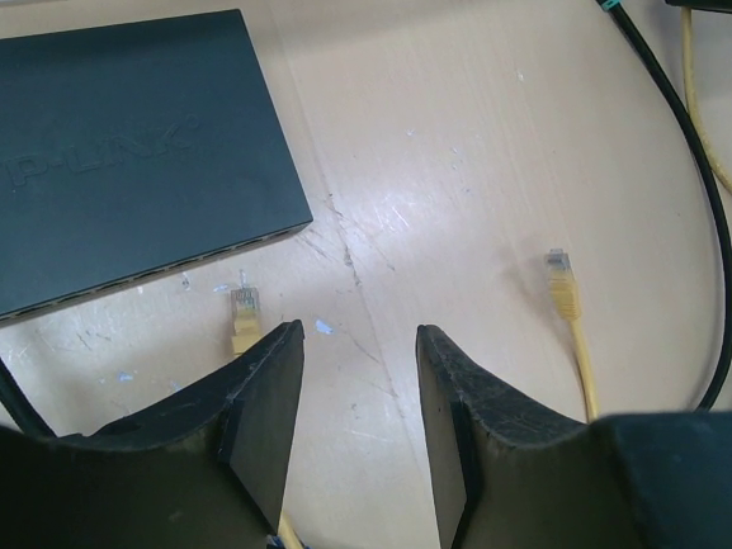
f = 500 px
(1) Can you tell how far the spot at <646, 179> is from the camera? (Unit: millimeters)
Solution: 321 millimetres
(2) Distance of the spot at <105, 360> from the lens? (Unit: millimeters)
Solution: 209 millimetres
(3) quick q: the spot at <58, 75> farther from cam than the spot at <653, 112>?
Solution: no
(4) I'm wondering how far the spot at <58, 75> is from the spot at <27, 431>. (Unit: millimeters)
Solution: 132 millimetres
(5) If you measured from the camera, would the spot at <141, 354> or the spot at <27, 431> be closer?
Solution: the spot at <27, 431>
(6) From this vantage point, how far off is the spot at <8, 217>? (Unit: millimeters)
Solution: 182 millimetres
